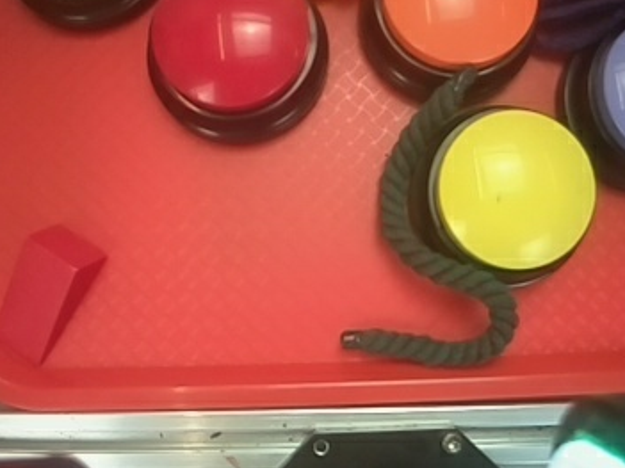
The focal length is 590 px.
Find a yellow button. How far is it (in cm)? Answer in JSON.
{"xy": [513, 182], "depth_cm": 25.7}
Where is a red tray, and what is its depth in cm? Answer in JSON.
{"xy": [248, 253], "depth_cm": 28.9}
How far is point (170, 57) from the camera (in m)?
0.261
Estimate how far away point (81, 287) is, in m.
0.278
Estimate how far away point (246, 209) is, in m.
0.290
